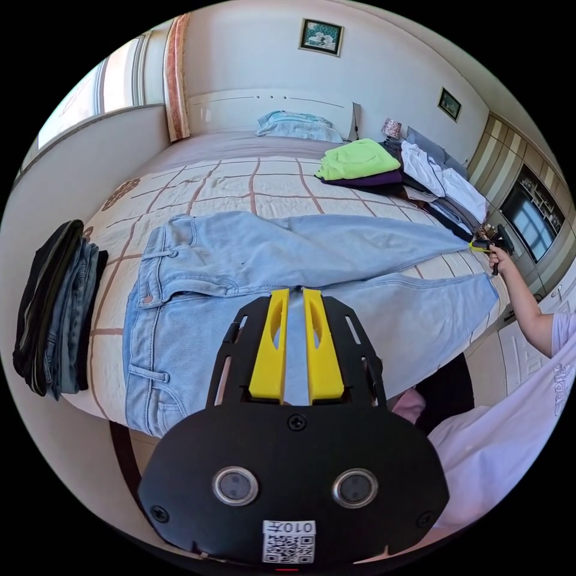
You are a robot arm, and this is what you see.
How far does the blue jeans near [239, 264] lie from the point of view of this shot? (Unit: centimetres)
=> 30.0
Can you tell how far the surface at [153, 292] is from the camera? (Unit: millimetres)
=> 249
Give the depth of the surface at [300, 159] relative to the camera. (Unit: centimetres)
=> 78.0
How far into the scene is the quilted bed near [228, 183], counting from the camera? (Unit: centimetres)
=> 54.4
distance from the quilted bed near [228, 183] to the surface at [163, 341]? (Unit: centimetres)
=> 59.9
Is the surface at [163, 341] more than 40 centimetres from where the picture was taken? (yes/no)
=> No.
